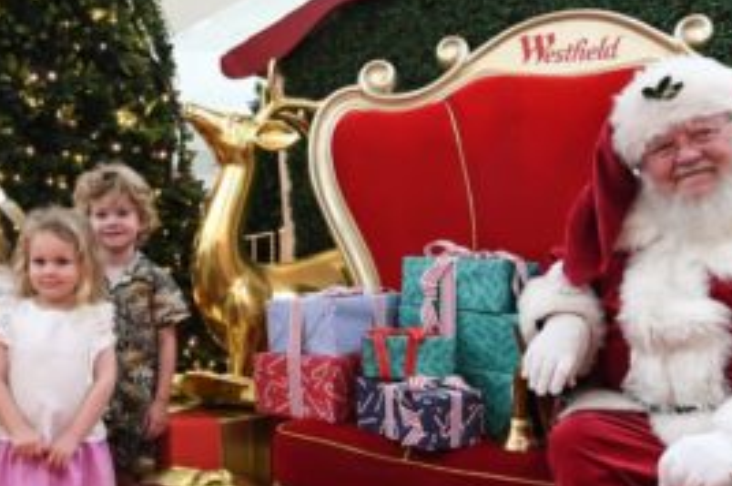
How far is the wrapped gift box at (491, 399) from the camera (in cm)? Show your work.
Edges: (494, 370), (494, 440)
Actual span ~ 18.5 cm
Span in pixels = 440 - 370 = 70 px
Focal length ~ 890 px
Distance from the camera = focal length * actual span / span in pixels = 890 * 18.5 / 70 = 235.2 cm
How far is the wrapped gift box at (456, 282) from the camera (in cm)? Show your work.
Edges: (400, 291), (522, 283)
Actual span ~ 33.3 cm
Span in pixels = sqrt((522 - 400)**2 + (291 - 283)**2) = 122 px
Distance from the camera = focal length * actual span / span in pixels = 890 * 33.3 / 122 = 242.9 cm
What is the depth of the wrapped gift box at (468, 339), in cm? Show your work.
Edges: (402, 319), (517, 328)
Actual span ~ 30.9 cm
Span in pixels = sqrt((517 - 402)**2 + (328 - 319)**2) = 115 px
Distance from the camera = focal length * actual span / span in pixels = 890 * 30.9 / 115 = 239.1 cm
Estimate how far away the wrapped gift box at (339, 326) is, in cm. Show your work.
Edges: (265, 318), (395, 318)
Actual span ~ 38.1 cm
Span in pixels = 395 - 265 = 130 px
Distance from the camera = focal length * actual span / span in pixels = 890 * 38.1 / 130 = 260.8 cm
